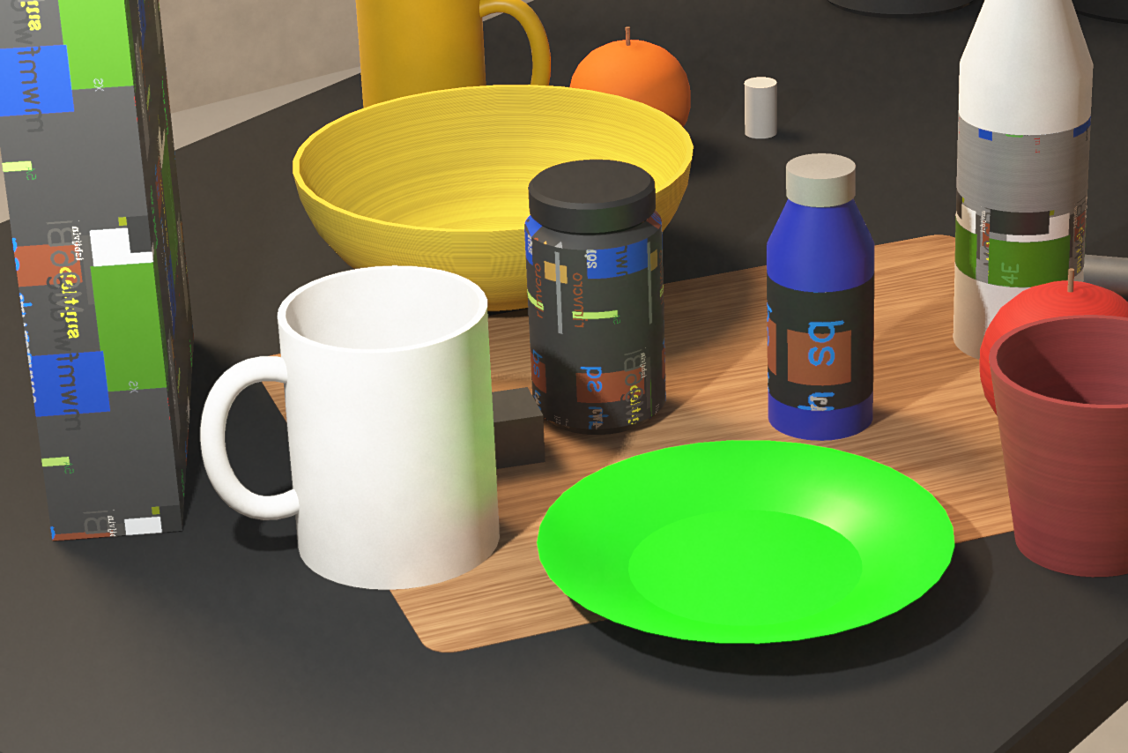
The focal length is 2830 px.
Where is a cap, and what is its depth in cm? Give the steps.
Location: (760, 108)
Edge pixels: (760, 77), (760, 138)
Apparent span = 138 − 77 = 61 px
Actual span ≈ 3.5 cm
Depth = focal length × actual span / apparent span = 2830 × 3.5 / 61 = 162.4 cm
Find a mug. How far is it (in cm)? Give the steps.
Location: (377, 427)
Edge pixels: (338, 274), (355, 586)
Apparent span = √((355 − 338)² + (586 − 274)²) = 312 px
Actual span ≈ 13.1 cm
Depth = focal length × actual span / apparent span = 2830 × 13.1 / 312 = 118.8 cm
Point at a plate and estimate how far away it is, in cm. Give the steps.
Location: (745, 541)
Edge pixels: (537, 541), (953, 541)
Apparent span = 953 − 537 = 416 px
Actual span ≈ 16.8 cm
Depth = focal length × actual span / apparent span = 2830 × 16.8 / 416 = 114.3 cm
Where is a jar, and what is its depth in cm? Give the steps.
Location: (596, 296)
Edge pixels: (590, 159), (601, 434)
Apparent span = √((601 − 590)² + (434 − 159)²) = 275 px
Actual span ≈ 12.3 cm
Depth = focal length × actual span / apparent span = 2830 × 12.3 / 275 = 126.6 cm
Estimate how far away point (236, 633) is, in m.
1.13
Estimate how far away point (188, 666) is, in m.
1.11
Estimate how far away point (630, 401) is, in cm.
126.6
